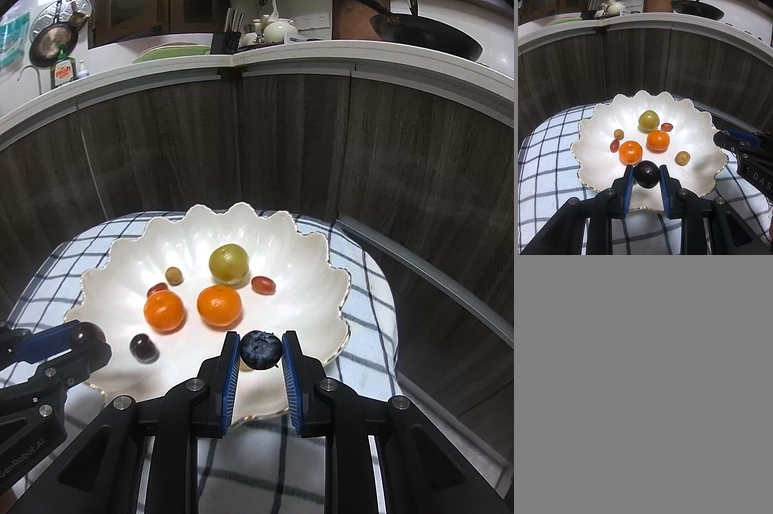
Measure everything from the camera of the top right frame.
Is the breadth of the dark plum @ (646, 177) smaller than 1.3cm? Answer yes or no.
No
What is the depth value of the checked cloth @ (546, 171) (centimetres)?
Approx. 20.2cm
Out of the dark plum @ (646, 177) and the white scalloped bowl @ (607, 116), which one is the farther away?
The white scalloped bowl
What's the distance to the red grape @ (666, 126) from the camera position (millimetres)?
Approx. 291mm
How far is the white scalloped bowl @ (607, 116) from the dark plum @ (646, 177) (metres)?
Approx. 0.211m
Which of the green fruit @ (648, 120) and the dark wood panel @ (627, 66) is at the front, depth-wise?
The green fruit
